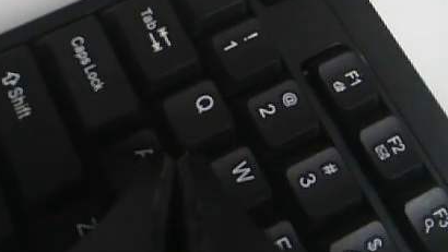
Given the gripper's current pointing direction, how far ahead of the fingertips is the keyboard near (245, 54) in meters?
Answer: 0.028m.
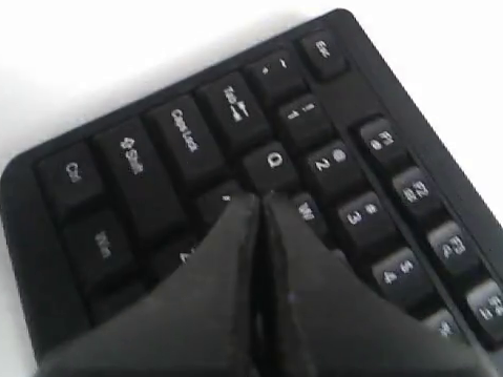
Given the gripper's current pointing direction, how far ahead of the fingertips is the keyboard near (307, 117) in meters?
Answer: 0.061m.
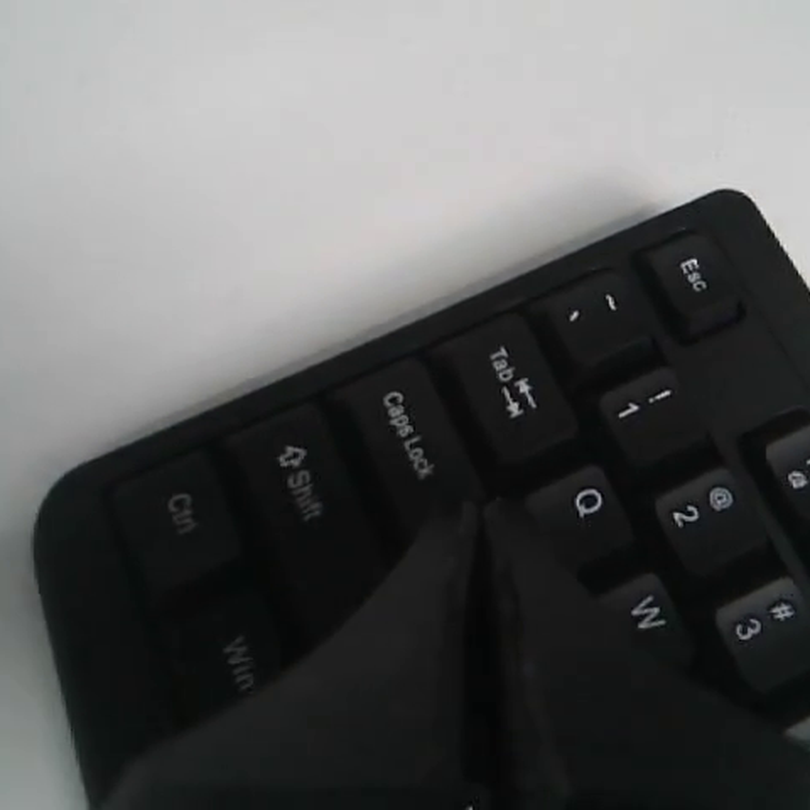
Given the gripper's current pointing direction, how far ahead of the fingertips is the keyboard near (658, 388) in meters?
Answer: 0.027m.
